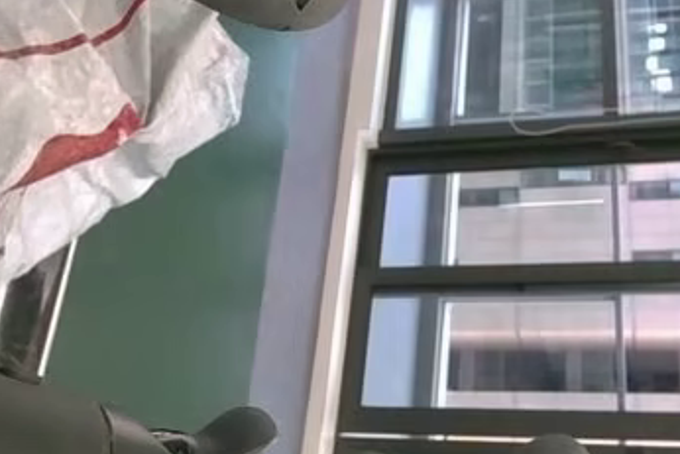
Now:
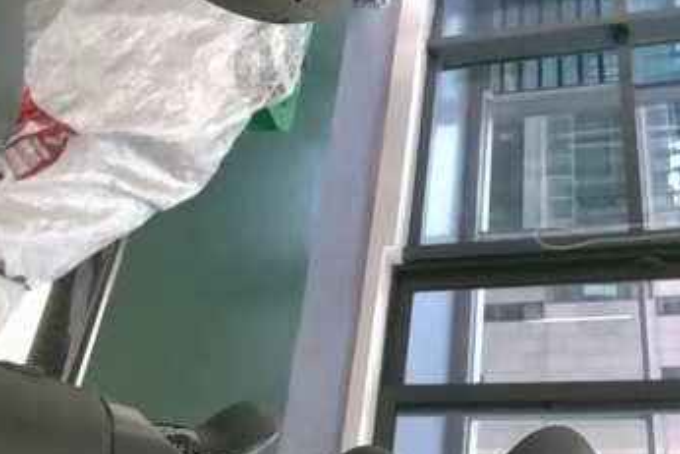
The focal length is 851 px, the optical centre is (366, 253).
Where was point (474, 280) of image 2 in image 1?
[449, 164]
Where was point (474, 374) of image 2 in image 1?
[448, 257]
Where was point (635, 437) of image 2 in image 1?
[604, 319]
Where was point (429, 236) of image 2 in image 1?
[404, 121]
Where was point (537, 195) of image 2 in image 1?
[514, 79]
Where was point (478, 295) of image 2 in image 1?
[453, 180]
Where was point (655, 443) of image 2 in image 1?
[623, 324]
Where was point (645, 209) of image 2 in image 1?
[621, 93]
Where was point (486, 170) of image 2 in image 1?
[463, 53]
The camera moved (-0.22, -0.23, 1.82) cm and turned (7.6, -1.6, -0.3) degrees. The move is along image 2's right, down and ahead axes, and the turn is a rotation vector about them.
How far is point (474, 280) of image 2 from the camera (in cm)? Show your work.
Match in image 1: (449, 164)
Lens distortion: small
With the camera's turn undone = (449, 164) rotated by (-7.6, 1.6, 0.3) degrees = (473, 278)
Parallax in y = 278 − 280 = -2 px, too small to triangulate
Depth ≈ 333.0 cm
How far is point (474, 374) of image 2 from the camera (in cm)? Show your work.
Match in image 1: (448, 257)
Lens distortion: small
With the camera's turn undone = (448, 257) rotated by (-7.6, 1.6, 0.3) degrees = (473, 371)
Parallax in y = 371 − 374 = -3 px, too small to triangulate
Depth ≈ 319.6 cm
